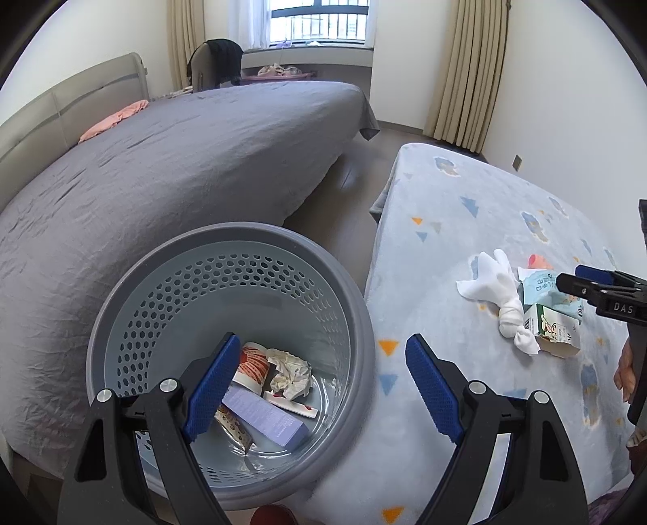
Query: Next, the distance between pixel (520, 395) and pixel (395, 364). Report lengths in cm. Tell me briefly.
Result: The estimated distance from pixel (395, 364) to pixel (520, 395) is 12.9 cm.
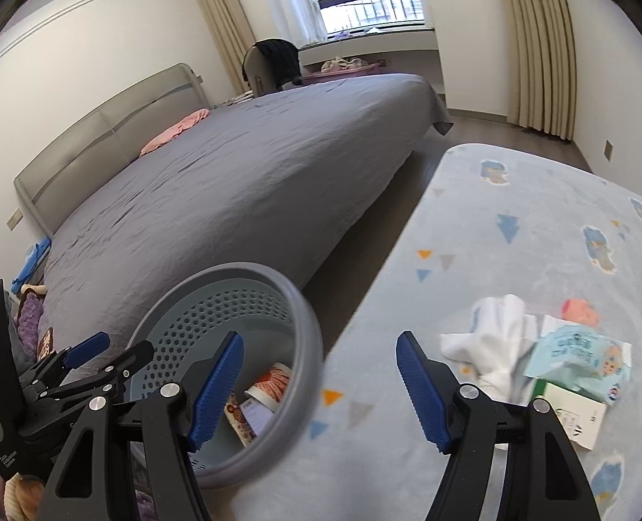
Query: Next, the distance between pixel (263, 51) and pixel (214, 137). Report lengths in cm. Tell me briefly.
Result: The estimated distance from pixel (214, 137) to pixel (263, 51) is 129.4 cm.
